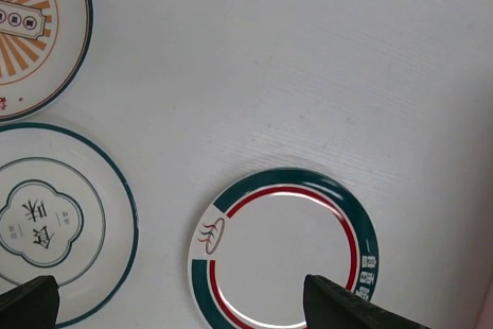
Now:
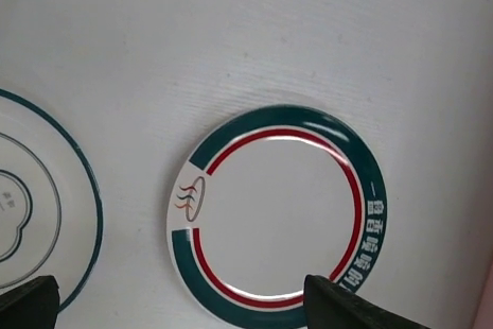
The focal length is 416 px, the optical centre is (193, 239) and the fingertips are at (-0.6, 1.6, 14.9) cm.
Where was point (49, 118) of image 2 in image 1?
[107, 158]
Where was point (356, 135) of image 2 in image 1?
[356, 199]
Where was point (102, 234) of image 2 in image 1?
[135, 255]
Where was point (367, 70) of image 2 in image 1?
[370, 147]
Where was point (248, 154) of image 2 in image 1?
[262, 204]
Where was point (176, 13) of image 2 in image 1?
[217, 88]
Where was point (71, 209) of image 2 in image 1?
[113, 231]
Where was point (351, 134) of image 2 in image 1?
[351, 198]
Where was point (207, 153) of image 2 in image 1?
[228, 199]
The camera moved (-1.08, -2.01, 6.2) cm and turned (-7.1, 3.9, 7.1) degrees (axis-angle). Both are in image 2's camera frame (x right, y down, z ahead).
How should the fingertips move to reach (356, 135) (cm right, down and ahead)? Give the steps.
Match in image 1: (356, 199)
Lens distortion: small
Corrected for the turn = (356, 199) rotated by (7.1, -3.9, -7.1) degrees = (318, 129)
Shift in x = 318 - 356 = -38 px
Pixels from centre = 318 - 193 = 125 px
Depth = (focal length · move right - pixels from centre · move ahead) / shift = (416 · (-1.08) - 125 · 6.2) / (-38) = (-449.28 - 775) / (-38) = -1224.28 / (-38) = 32.2 cm
Right of the camera = (x - centre x) · depth / focal length = (356 - 193) · 32.2 / 416 = 12.6 cm
Down from the camera = (y - centre y) · depth / focal length = (135 - 239) · 32.2 / 416 = -8.1 cm
Offset = (right, down, depth) - fingertips = (12.6, -8.1, 32.2) - (-0.6, 1.6, 14.9) = (13.2, -9.7, 17.3) cm
Between the fingers? no
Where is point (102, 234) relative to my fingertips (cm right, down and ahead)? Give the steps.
Match in image 1: (135, 255)
Lens distortion: small
Corrected for the turn = (135, 255) rotated by (7.1, -3.9, -7.1) degrees = (105, 212)
Shift in y = 212 - 234 = -22 px
Pixels from centre = 212 - 239 = -27 px
Depth = (focal length · move down - pixels from centre · move ahead) / shift = (416 · (-2.01) - (-27) · 6.2) / (-22) = (-836.16 - (-167.4)) / (-22) = -668.76 / (-22) = 30.4 cm
Right of the camera = (x - centre x) · depth / focal length = (102 - 193) · 30.4 / 416 = -6.7 cm
Down from the camera = (y - centre y) · depth / focal length = (234 - 239) · 30.4 / 416 = -0.4 cm
Offset = (right, down, depth) - fingertips = (-6.7, -0.4, 30.4) - (-0.6, 1.6, 14.9) = (-6.1, -2.0, 15.5) cm
Between the fingers? no
